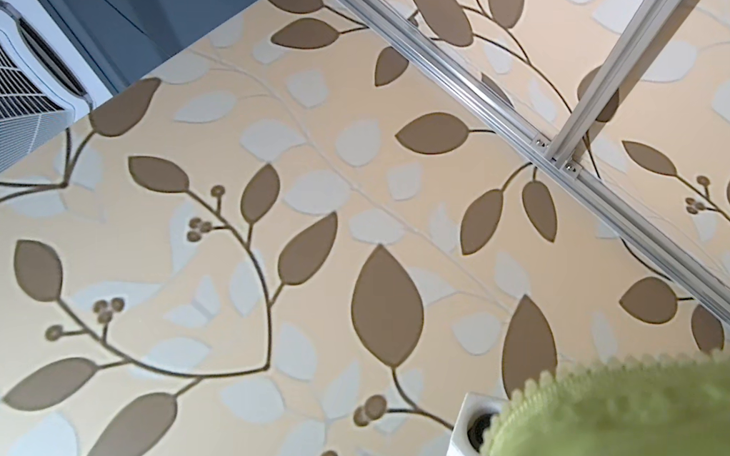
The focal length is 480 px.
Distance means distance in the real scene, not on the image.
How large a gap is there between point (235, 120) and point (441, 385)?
1.502ft

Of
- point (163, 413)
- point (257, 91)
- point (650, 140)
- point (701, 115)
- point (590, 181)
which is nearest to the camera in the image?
point (701, 115)

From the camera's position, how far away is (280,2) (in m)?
0.837

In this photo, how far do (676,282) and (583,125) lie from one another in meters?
0.294

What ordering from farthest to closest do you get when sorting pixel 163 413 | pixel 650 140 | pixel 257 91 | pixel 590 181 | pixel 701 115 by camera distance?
pixel 257 91
pixel 590 181
pixel 163 413
pixel 650 140
pixel 701 115

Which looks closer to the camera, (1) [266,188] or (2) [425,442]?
(2) [425,442]

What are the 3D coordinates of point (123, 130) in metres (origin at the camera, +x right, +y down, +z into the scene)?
(-0.305, -0.126, 0.760)

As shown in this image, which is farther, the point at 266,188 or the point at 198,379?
the point at 266,188

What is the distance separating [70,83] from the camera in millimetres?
2173

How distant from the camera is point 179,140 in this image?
753 millimetres

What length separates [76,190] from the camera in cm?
73.1

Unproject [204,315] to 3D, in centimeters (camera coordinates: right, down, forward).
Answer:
(-18.1, 10.0, 67.3)

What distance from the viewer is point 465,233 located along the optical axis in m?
0.699

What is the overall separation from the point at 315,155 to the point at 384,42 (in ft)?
0.744

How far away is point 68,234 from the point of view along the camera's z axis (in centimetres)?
71.2

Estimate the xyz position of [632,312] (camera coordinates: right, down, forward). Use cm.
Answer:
(40.2, 12.3, 65.1)

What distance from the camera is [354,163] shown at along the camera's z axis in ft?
2.426

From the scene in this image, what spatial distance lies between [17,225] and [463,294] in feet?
1.791

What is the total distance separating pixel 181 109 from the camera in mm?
770

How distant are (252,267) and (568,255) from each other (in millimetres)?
443

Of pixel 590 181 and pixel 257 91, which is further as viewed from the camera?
pixel 257 91

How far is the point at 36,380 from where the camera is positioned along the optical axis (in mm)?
656

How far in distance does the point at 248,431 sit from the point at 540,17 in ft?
1.927
